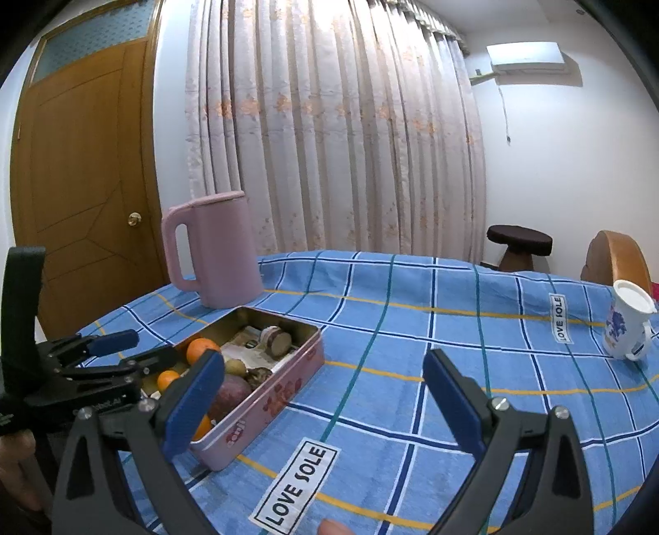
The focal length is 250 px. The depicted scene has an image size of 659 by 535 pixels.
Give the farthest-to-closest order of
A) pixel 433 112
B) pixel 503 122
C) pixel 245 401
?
pixel 503 122, pixel 433 112, pixel 245 401

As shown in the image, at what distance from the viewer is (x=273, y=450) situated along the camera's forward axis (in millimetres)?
187

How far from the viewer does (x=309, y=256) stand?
52.3 cm

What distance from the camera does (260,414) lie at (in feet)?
0.676

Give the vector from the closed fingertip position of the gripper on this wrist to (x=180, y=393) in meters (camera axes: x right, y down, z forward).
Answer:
(-0.053, 0.004, -0.054)

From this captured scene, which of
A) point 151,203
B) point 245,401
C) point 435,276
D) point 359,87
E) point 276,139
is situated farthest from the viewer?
point 359,87

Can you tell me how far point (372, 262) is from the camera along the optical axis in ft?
1.501

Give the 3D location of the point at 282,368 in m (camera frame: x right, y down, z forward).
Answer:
(-0.038, 0.083, 0.231)

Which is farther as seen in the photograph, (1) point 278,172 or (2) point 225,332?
(1) point 278,172

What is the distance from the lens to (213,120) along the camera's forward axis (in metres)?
0.811

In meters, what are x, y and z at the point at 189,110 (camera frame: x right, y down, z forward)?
(-0.534, -0.690, 0.735)

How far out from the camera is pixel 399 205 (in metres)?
1.484

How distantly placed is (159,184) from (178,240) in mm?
273

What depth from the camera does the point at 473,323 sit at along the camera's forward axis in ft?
1.071

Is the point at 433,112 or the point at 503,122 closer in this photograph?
the point at 433,112

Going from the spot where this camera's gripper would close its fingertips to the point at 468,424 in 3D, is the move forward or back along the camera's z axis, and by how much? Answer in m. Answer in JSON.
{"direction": "back", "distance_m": 0.063}

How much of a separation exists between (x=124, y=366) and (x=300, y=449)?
158 mm

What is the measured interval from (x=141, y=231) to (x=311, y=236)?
831 mm

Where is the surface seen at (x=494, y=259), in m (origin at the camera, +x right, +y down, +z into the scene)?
(1.750, -0.233, 2.127)

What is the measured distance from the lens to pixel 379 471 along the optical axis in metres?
0.158

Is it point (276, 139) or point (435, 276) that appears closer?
point (435, 276)

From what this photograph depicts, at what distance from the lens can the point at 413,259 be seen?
0.432 metres

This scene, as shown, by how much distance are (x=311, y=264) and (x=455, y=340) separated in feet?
1.020

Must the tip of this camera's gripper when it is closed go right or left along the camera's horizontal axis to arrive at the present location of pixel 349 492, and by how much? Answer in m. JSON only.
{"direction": "right", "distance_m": 0.020}

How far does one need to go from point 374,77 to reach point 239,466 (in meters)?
1.673

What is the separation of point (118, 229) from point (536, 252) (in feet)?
8.523

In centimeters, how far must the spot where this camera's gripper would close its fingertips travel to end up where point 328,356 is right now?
19.0
